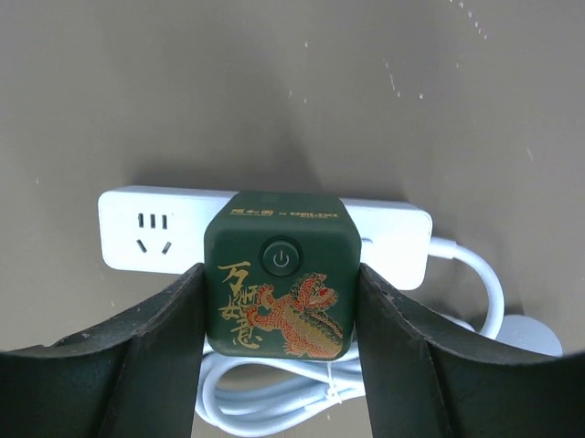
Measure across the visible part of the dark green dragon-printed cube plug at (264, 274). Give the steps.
True size ≈ 5.2 cm
Edges: (206, 272), (356, 279)
Apparent size = sqrt((356 - 206)^2 + (279 - 272)^2) = 150 px
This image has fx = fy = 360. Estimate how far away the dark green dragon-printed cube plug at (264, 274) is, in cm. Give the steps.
Distance = focal length * true size / apparent size = 360 * 5.2 / 150 = 12.5 cm
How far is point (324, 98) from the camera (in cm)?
19.5
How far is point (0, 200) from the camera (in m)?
0.216
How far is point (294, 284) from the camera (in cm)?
12.5
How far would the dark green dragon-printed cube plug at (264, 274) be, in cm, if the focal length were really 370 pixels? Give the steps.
Distance = focal length * true size / apparent size = 370 * 5.2 / 150 = 12.8 cm
